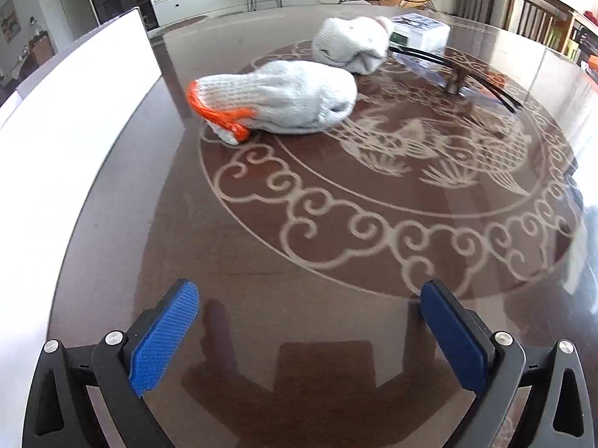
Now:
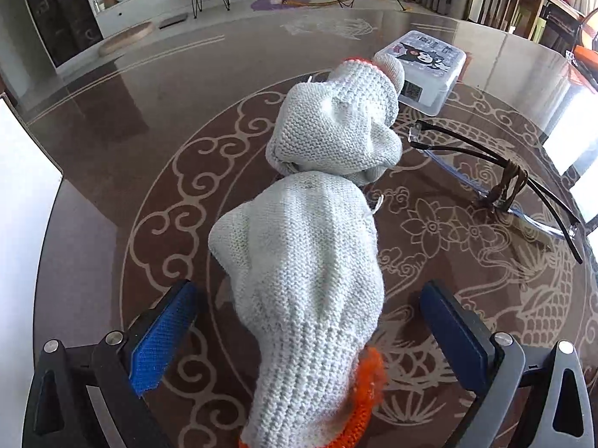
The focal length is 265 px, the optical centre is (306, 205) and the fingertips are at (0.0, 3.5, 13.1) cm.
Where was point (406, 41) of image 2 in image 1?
[405, 16]
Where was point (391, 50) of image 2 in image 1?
[391, 19]
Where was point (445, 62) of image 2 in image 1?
[428, 26]
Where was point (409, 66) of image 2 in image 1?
[400, 26]
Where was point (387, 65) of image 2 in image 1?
[383, 21]
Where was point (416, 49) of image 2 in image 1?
[409, 20]
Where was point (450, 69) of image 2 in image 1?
[429, 29]
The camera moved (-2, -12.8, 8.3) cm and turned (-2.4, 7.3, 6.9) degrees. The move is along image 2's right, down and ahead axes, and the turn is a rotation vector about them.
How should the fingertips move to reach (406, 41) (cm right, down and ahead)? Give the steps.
Match in image 1: (405, 16)
Lens distortion: too large to triangulate
Depth ≈ 17.9 cm
Right of the camera ≈ 8.3 cm
Down from the camera ≈ -13.8 cm
Offset = (right, down, depth) - fingertips = (8.3, -13.8, 17.9) - (0.0, 3.5, 13.1) = (8.3, -17.3, 4.8) cm
Between the fingers? no
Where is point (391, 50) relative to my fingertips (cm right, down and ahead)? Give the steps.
Match in image 1: (391, 19)
Lens distortion: too large to triangulate
Depth ≈ 16.6 cm
Right of the camera ≈ 6.3 cm
Down from the camera ≈ -11.6 cm
Offset = (right, down, depth) - fingertips = (6.3, -11.6, 16.6) - (0.0, 3.5, 13.1) = (6.3, -15.1, 3.5) cm
Between the fingers? no
